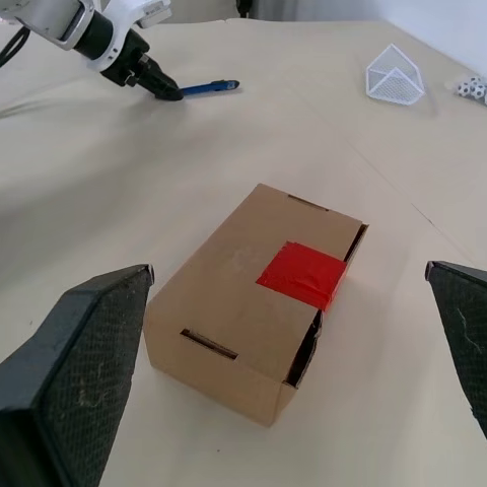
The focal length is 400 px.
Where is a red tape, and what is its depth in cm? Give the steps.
Position in the image: (301, 276)
Edge pixels: (272, 260), (336, 287)
Size in pixels = sqrt((336 - 272)^2 + (287 - 260)^2) = 69 px
True size: about 4.4 cm
Distance = focal length * true size / size in pixels = 400 * 4.4 / 69 = 25.5 cm
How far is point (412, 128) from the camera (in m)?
0.54
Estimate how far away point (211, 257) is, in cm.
25.4
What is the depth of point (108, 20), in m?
0.40
